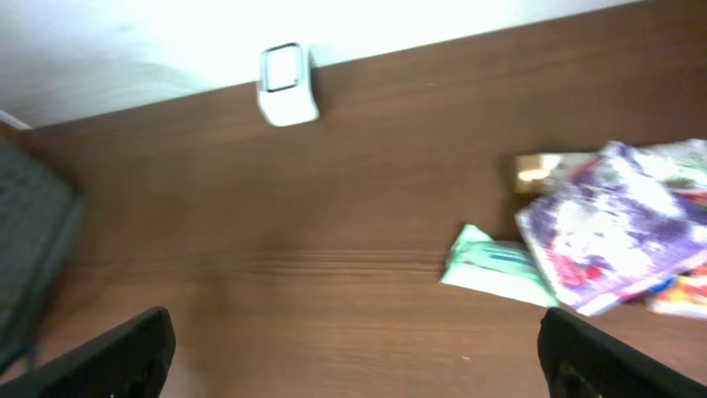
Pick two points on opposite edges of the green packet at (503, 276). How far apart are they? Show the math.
Physical span ≈ 6.1 cm
Opposite edges: (499, 295), (511, 242)
Apparent span = √((511 - 499)² + (295 - 242)²) = 54 px
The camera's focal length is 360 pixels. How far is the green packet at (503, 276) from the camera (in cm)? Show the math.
Distance = focal length · physical span / apparent span = 360 · 6.1 / 54 = 40.7 cm
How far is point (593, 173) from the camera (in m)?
0.350
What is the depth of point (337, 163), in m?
0.581
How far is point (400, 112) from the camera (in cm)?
59.0
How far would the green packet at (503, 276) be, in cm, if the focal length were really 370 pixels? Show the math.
Distance = focal length · physical span / apparent span = 370 · 6.1 / 54 = 41.8 cm
